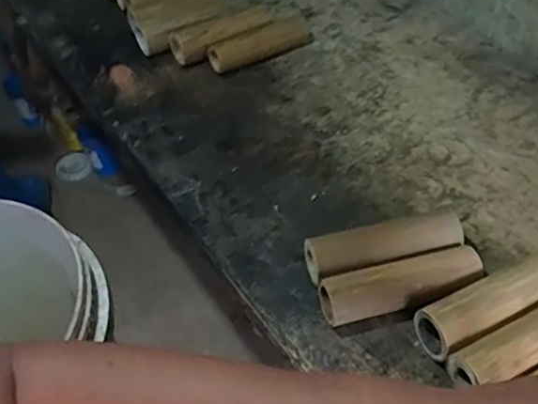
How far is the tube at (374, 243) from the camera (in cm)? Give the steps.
Edges: (305, 264), (459, 220)
Actual size ≈ 18.7 cm
Size in the image = √((459 - 305)² + (264 - 220)²) = 160 px
Focal length ≈ 590 px
Depth = focal length × actual size / size in the image = 590 × 18.7 / 160 = 69.0 cm
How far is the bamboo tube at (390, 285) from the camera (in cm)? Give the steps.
Edges: (320, 305), (483, 265)
Actual size ≈ 18.7 cm
Size in the image = √((483 - 320)² + (305 - 265)²) = 168 px
Depth = focal length × actual size / size in the image = 590 × 18.7 / 168 = 65.7 cm
